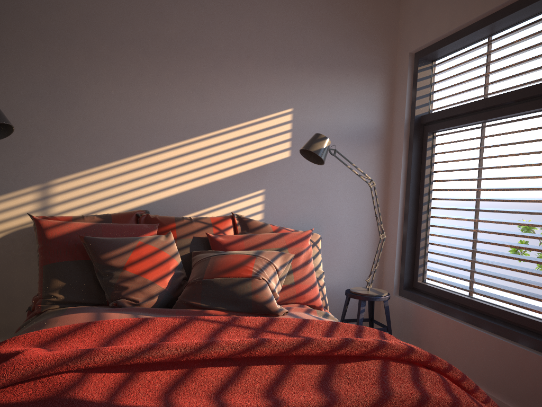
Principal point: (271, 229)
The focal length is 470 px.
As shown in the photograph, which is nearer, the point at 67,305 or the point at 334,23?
the point at 67,305

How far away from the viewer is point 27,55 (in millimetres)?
3165

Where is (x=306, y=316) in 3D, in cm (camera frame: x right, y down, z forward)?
(20, 48, 260)

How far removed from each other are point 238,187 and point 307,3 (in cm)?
153

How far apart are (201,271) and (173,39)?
179 cm

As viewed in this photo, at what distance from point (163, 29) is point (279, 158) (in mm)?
1256

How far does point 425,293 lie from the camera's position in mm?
3641

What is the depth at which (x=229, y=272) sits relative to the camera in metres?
2.63

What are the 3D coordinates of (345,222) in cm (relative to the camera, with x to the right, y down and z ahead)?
(62, -5, 387)

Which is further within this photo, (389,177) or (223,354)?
(389,177)

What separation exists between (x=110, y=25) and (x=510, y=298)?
3202 millimetres

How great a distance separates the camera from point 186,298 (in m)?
2.58

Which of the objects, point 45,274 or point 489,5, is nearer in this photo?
point 45,274

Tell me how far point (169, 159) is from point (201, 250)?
0.79m

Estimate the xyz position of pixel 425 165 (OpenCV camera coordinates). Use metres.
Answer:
(1.21, -0.50, 3.66)

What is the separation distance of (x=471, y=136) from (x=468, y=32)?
68 centimetres

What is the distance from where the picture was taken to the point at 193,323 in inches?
76.2

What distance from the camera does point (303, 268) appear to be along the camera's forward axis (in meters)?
3.02

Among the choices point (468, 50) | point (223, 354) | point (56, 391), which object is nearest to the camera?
point (56, 391)

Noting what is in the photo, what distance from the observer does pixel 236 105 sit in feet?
11.7

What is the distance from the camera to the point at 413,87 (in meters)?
3.72

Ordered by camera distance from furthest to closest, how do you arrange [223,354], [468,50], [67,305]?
[468,50]
[67,305]
[223,354]

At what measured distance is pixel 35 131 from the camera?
126 inches
